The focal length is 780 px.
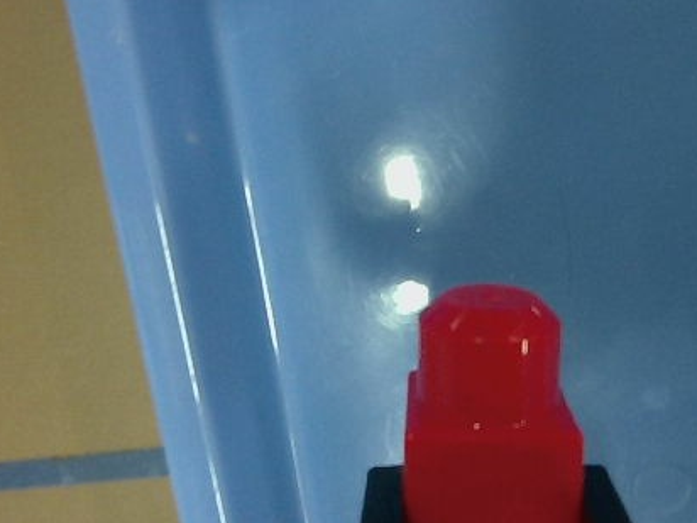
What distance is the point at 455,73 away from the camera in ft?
0.659

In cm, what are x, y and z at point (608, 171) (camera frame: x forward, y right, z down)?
(20.1, 6.8, -2.4)

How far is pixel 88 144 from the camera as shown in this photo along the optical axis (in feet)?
0.729

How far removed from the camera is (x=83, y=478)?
0.250m

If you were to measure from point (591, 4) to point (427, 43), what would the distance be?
0.140 ft

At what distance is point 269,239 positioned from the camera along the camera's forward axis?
22.0cm

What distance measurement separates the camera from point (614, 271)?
0.207m

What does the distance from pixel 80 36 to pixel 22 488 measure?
145mm

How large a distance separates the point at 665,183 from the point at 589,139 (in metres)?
0.023

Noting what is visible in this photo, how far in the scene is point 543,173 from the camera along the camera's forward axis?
0.204 meters

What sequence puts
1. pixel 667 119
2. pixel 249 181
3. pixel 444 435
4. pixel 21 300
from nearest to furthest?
1. pixel 444 435
2. pixel 667 119
3. pixel 249 181
4. pixel 21 300

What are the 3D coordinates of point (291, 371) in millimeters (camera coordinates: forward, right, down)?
(229, -16, 31)

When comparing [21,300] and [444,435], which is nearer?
[444,435]

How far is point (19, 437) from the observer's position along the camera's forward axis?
0.250 m

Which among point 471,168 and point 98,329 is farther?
point 98,329

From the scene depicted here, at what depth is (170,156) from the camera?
0.196 meters

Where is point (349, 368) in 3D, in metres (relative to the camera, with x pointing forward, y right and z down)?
(0.226, 0.000, 0.030)

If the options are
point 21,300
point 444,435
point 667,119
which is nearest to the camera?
point 444,435

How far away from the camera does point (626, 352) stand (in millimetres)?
212

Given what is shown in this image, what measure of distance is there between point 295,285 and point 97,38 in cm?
8.1

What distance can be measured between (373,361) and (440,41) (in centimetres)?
9.0

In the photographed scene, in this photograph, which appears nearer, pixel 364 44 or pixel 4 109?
pixel 364 44

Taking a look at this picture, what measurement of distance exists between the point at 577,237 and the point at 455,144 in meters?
0.041
